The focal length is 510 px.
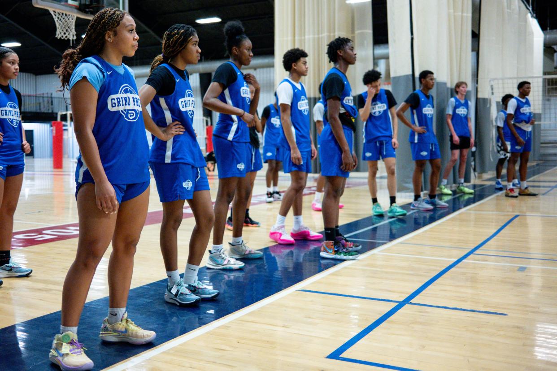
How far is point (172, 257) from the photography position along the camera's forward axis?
304 centimetres

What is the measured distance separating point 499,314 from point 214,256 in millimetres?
2052

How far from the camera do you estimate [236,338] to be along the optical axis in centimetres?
250

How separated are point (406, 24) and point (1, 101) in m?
6.65

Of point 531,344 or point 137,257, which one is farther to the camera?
point 137,257

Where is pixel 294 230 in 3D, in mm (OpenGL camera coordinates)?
(166, -454, -5234)

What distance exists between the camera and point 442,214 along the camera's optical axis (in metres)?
6.71

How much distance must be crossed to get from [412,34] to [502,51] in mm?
7122

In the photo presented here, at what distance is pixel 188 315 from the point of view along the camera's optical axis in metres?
2.87

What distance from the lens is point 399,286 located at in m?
3.43

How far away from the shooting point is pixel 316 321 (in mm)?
2746

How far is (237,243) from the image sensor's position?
4301 millimetres

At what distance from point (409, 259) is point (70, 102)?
3.00m

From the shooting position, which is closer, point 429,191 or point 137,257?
point 137,257

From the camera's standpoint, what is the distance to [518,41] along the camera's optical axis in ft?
52.6

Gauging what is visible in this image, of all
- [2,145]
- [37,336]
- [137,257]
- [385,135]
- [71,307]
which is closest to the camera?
[71,307]

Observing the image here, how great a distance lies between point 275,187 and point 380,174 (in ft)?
18.8

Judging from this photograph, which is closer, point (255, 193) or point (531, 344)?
point (531, 344)

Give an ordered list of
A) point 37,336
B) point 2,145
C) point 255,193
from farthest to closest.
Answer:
point 255,193
point 2,145
point 37,336

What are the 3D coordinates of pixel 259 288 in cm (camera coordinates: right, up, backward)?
(-13, -68, -338)

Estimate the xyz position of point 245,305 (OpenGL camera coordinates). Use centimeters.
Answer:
(-19, -71, -303)

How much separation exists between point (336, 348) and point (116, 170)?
4.16 ft

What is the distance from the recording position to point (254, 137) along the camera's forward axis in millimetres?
5492
